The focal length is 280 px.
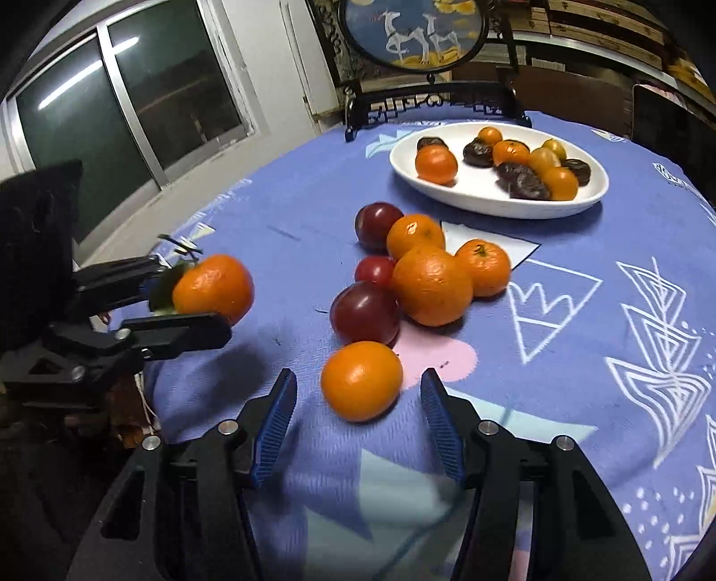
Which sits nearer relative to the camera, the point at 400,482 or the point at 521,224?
the point at 400,482

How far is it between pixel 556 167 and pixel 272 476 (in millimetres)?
329

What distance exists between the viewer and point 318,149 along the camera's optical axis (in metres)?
0.515

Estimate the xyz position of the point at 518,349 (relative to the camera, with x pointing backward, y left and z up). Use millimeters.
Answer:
(-135, -91, -33)

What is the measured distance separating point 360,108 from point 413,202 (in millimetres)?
399

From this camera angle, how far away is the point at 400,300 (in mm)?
150

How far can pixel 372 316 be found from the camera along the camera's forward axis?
14.1 cm

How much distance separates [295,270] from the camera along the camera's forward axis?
233mm

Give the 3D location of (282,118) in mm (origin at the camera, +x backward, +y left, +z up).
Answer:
(-1247, 406, 939)

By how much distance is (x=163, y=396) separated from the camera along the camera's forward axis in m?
0.160

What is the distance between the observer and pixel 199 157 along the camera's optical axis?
3.576ft

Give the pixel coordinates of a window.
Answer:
[134,89]

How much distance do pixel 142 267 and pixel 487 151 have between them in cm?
35.0

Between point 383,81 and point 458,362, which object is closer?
point 458,362

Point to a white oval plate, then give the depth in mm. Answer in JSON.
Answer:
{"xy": [501, 203], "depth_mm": 184}

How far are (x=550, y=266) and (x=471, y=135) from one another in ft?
0.887

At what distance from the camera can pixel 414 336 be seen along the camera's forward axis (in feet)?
0.523

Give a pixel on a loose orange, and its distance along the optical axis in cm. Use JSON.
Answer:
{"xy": [361, 381], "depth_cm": 11.5}

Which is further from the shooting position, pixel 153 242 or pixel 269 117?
pixel 269 117

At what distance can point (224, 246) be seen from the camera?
12.00 inches
